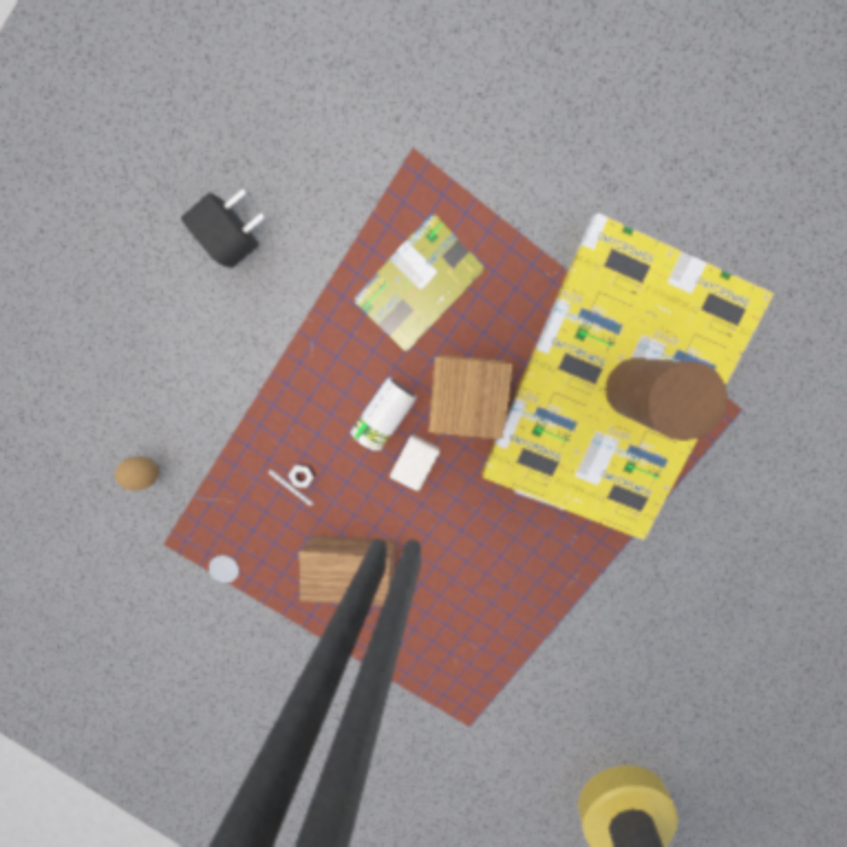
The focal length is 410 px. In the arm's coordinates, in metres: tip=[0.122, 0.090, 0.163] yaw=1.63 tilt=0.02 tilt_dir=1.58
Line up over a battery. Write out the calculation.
Battery: pixel (384, 413)
Where the gripper would land: (439, 430)
Gap right in the image ~ -0.042 m
Gap up in the image ~ 0.006 m
Image right, in the arm's axes = (cos(yaw), sin(yaw)) = (cos(1.63), sin(1.63)) = (-0.059, 0.998)
Image up, in the arm's axes = (-sin(yaw), cos(yaw)) = (-0.998, -0.059)
Move = gap right * image right + gap up * image up = -0.042 * (-0.059, 0.998) + 0.006 * (-0.998, -0.059) = (-0.004, -0.042) m
Goal = tip + move = (0.122, 0.090) + (-0.004, -0.042) = (0.118, 0.048) m
Distance to move = sqrt((-0.004)**2 + (-0.042)**2) = 0.042 m
Lined up to begin with (within 0.02 m)? 0.042 >= 0.02, so no
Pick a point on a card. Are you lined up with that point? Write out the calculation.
Card: pixel (420, 283)
Where the gripper would land: (439, 430)
Gap right in the image ~ -0.018 m
Gap up in the image ~ 0.101 m
Image right, in the arm's axes = (cos(yaw), sin(yaw)) = (cos(1.63), sin(1.63)) = (-0.059, 0.998)
Image up, in the arm's axes = (-sin(yaw), cos(yaw)) = (-0.998, -0.059)
Move = gap right * image right + gap up * image up = -0.018 * (-0.059, 0.998) + 0.101 * (-0.998, -0.059) = (-0.100, -0.024) m
Goal = tip + move = (0.122, 0.090) + (-0.100, -0.024) = (0.022, 0.066) m
Distance to move = sqrt((-0.100)**2 + (-0.024)**2) = 0.103 m
Lined up (within 0.02 m)? 0.103 >= 0.02, so no
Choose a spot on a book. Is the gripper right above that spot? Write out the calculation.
Book: pixel (576, 360)
Where the gripper would land: (439, 430)
Gap right in the image ~ 0.099 m
Gap up in the image ~ 0.047 m
Image right, in the arm's axes = (cos(yaw), sin(yaw)) = (cos(1.63), sin(1.63)) = (-0.059, 0.998)
Image up, in the arm's axes = (-sin(yaw), cos(yaw)) = (-0.998, -0.059)
Move = gap right * image right + gap up * image up = 0.099 * (-0.059, 0.998) + 0.047 * (-0.998, -0.059) = (-0.053, 0.096) m
Goal = tip + move = (0.122, 0.090) + (-0.053, 0.096) = (0.069, 0.186) m
Distance to move = sqrt((-0.053)**2 + 0.096**2) = 0.110 m
Lined up (within 0.02 m)? 0.110 >= 0.02, so no
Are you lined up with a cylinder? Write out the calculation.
Cylinder: pixel (669, 395)
Where the gripper would land: (439, 430)
Gap right in the image ~ 0.133 m
Gap up in the image ~ 0.031 m
Image right, in the arm's axes = (cos(yaw), sin(yaw)) = (cos(1.63), sin(1.63)) = (-0.059, 0.998)
Image up, in the arm's axes = (-sin(yaw), cos(yaw)) = (-0.998, -0.059)
Move = gap right * image right + gap up * image up = 0.133 * (-0.059, 0.998) + 0.031 * (-0.998, -0.059) = (-0.039, 0.131) m
Goal = tip + move = (0.122, 0.090) + (-0.039, 0.131) = (0.083, 0.221) m
Distance to move = sqrt((-0.039)**2 + 0.131**2) = 0.137 m
Lined up (within 0.02 m)? 0.137 >= 0.02, so no
